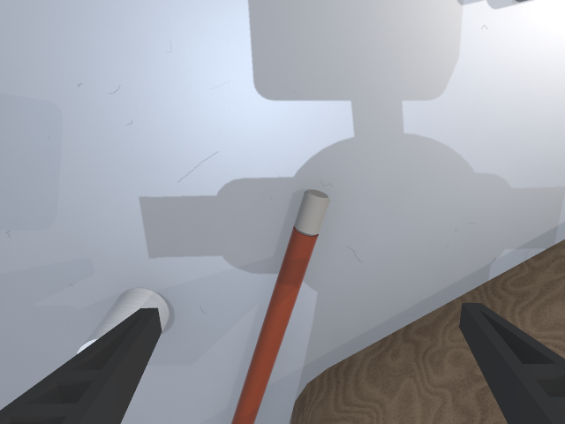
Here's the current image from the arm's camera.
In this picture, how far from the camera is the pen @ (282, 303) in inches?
6.1
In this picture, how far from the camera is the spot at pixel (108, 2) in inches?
5.1
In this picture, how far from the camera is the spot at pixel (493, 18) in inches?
5.0
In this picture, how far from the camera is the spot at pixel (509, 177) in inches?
5.7
